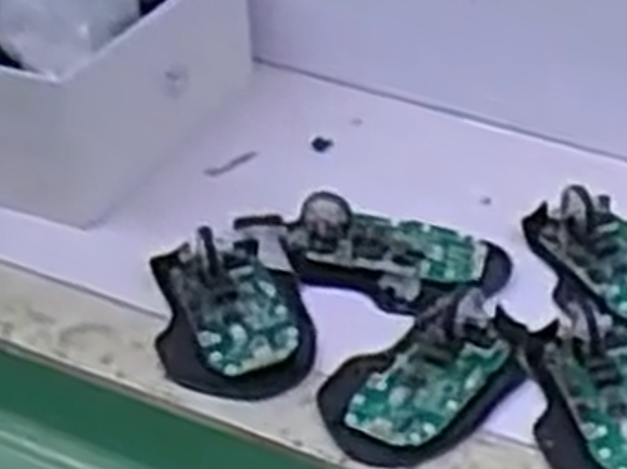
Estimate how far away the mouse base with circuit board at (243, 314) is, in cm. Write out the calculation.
Opposite edges: (208, 226), (209, 395)
Real size ≈ 8.2 cm
Apparent size = sqrt((209 - 208)^2 + (395 - 226)^2) = 169 px
Focal length ≈ 1410 px
Distance from the camera = focal length * real size / apparent size = 1410 * 8.2 / 169 = 68.4 cm
